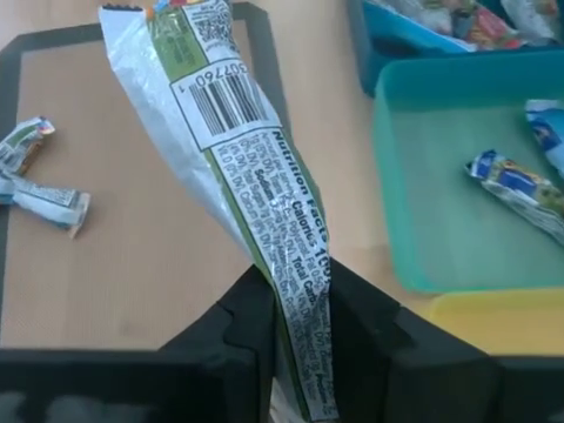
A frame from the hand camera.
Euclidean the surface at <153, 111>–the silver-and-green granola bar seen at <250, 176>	31 mm
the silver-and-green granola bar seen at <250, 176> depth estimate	91 mm
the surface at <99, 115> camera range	367 mm
